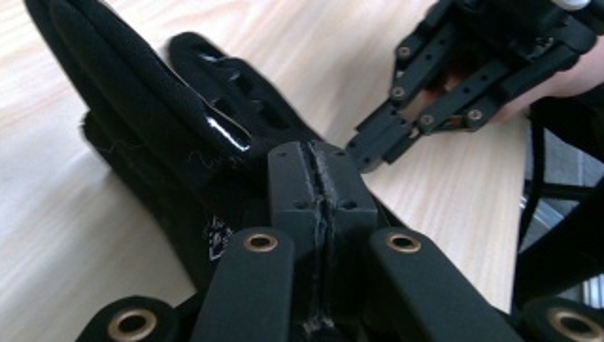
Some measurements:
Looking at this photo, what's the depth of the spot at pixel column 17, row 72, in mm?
roughly 179 mm
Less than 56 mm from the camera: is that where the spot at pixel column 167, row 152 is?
no
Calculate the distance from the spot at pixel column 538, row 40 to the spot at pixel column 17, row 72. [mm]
roughly 245 mm
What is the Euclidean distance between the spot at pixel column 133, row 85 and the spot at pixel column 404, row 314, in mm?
roughly 89 mm
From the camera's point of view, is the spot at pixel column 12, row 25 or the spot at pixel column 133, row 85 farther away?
the spot at pixel column 12, row 25
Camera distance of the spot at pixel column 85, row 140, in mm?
roughly 178 mm
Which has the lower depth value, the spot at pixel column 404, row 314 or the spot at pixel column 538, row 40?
the spot at pixel column 404, row 314
